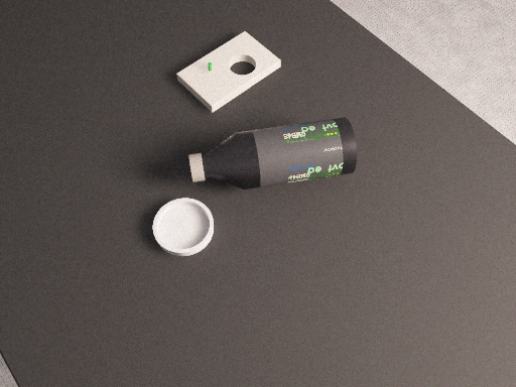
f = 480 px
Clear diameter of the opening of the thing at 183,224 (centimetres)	6 cm
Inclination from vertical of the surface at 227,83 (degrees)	90°
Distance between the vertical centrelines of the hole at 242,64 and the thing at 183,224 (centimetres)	23 cm
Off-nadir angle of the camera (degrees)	29°
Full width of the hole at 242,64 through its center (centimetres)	4 cm
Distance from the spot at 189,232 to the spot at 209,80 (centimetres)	20 cm
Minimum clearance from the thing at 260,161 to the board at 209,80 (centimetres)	7 cm
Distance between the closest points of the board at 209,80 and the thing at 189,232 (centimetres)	13 cm
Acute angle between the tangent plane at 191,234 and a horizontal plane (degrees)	0°
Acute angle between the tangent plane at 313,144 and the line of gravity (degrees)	69°
